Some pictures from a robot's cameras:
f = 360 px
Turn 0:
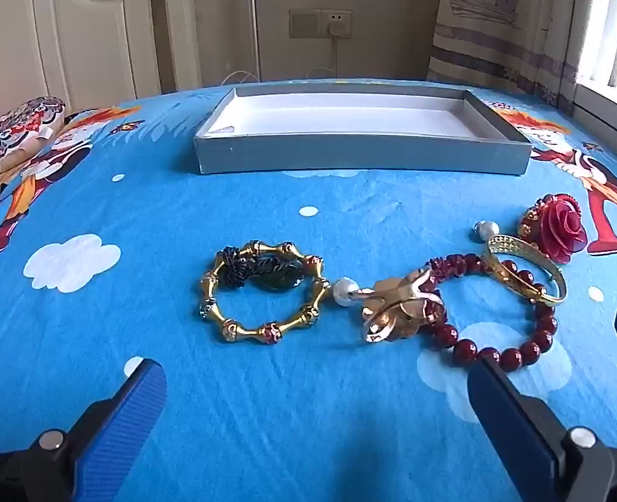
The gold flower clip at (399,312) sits 6.4 in from the camera.
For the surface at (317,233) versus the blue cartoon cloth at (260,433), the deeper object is the surface at (317,233).
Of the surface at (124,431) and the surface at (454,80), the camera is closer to the surface at (124,431).
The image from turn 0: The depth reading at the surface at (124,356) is 6.4 in.
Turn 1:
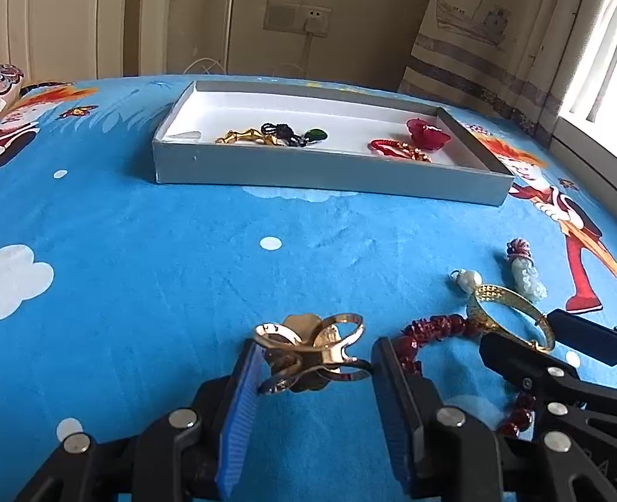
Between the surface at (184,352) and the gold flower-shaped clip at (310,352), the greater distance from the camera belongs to the surface at (184,352).
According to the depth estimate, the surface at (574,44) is 15.5 in from the camera.
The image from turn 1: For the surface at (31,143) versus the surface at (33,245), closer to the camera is the surface at (33,245).
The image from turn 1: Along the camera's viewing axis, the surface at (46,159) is 10.3 in out.
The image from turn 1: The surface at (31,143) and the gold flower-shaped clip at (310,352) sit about 14.2 in from each other.
